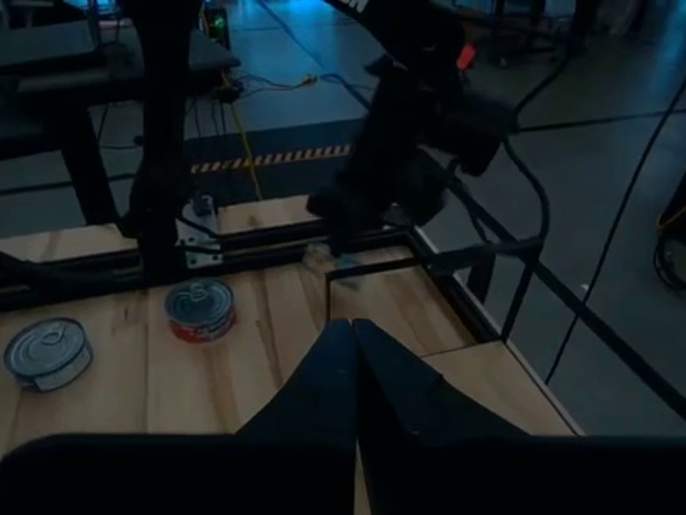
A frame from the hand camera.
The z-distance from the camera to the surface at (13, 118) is 3.0 feet.
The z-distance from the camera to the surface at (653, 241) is 7.4 feet.
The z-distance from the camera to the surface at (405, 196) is 1.6 feet.
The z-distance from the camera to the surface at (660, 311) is 6.1 feet.
